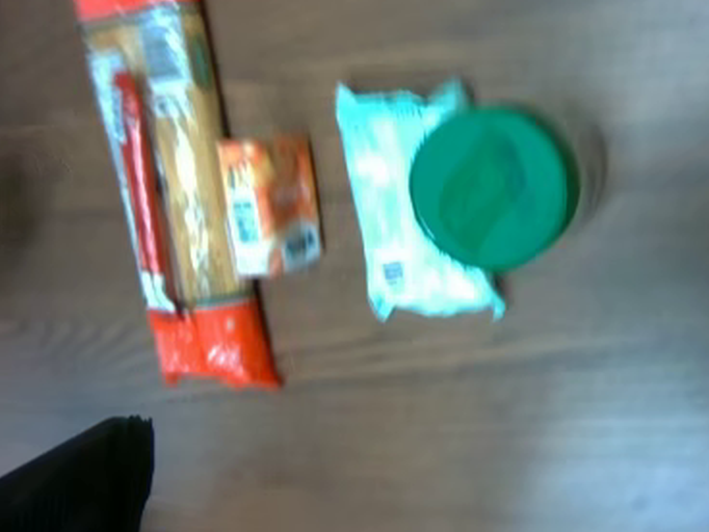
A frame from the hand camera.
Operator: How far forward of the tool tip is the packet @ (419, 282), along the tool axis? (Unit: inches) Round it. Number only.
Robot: 9
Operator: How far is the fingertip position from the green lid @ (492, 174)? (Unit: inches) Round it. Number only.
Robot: 6
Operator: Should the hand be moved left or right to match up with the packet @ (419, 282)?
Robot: left
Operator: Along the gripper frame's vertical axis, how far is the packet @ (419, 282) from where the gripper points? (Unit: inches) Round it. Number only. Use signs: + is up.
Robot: -4
